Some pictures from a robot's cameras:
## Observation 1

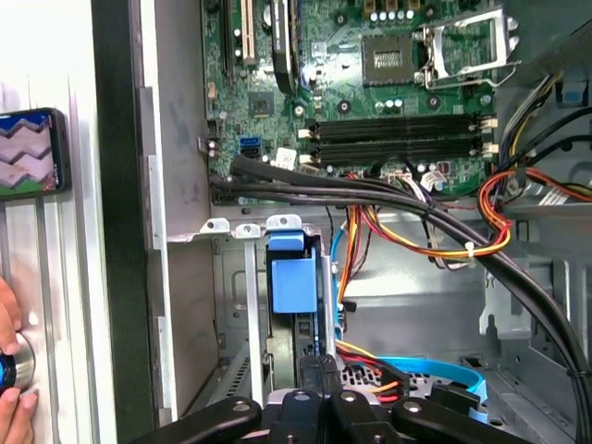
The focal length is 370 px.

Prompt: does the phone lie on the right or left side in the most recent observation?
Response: Left

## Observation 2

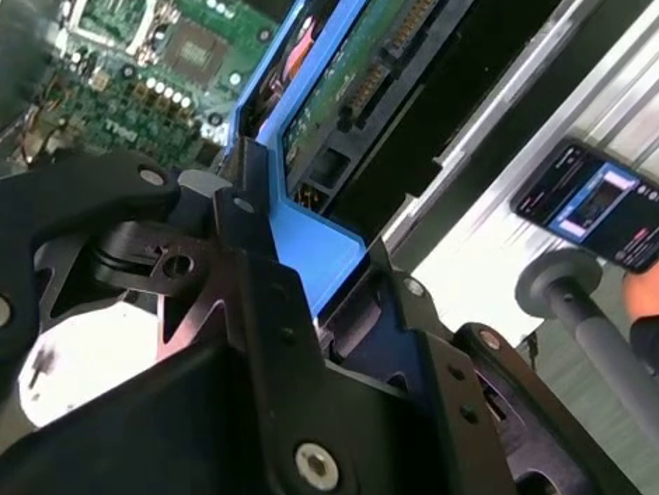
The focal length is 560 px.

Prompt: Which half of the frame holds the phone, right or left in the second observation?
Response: Right

